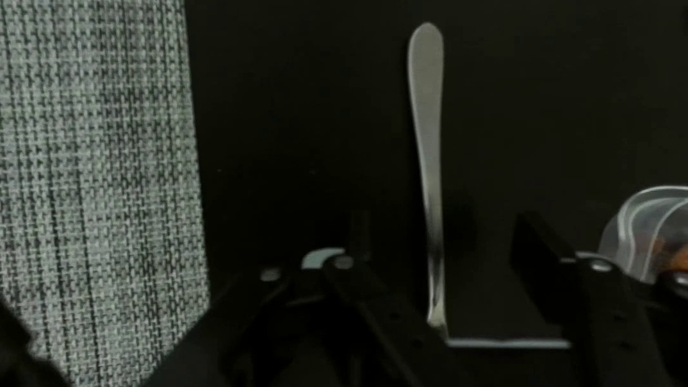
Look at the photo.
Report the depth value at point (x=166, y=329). 16.5 cm
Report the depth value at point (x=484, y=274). 12.9 cm
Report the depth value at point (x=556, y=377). 8.5 cm
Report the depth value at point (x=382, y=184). 17.8 cm
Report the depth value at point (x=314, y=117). 17.2 cm
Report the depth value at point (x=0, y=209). 15.4 cm
